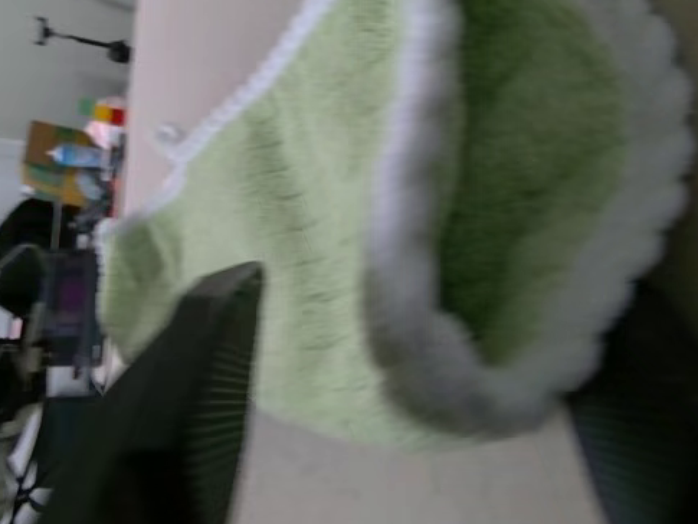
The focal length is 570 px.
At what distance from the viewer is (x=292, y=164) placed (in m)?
0.16

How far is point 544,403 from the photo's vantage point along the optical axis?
0.07 m

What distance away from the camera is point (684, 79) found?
3.13 inches

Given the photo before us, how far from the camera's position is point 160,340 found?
75mm

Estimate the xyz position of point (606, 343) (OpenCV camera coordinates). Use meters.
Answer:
(0.032, 0.010, 0.073)

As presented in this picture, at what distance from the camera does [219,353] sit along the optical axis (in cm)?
7.2

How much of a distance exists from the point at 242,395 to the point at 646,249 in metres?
0.06

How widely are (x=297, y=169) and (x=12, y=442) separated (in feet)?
1.23

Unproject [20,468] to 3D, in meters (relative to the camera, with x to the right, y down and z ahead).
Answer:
(-0.240, 0.151, 0.420)

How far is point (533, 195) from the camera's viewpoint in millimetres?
84

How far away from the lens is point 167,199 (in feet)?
0.90

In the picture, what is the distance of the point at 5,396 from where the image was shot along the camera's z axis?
35.6 centimetres

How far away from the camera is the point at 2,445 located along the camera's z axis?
1.349 ft

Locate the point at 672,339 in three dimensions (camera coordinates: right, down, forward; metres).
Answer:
(0.039, 0.009, 0.070)
